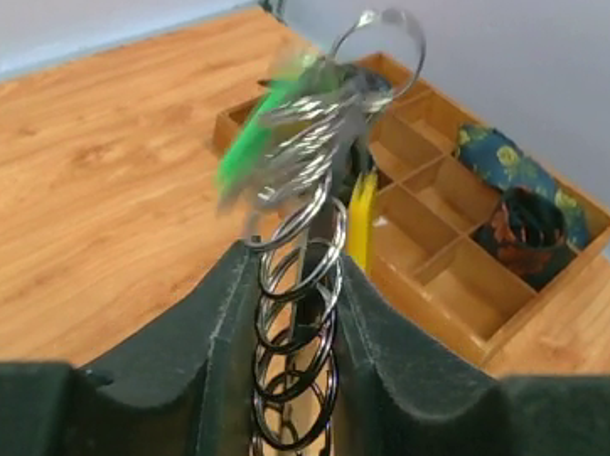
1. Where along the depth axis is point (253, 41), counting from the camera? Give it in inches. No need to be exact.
34
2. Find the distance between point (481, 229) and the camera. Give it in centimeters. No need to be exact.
62
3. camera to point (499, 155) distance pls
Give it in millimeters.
672
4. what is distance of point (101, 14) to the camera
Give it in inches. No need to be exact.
30
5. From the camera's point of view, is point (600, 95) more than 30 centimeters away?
Yes
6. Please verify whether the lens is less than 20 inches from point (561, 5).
No
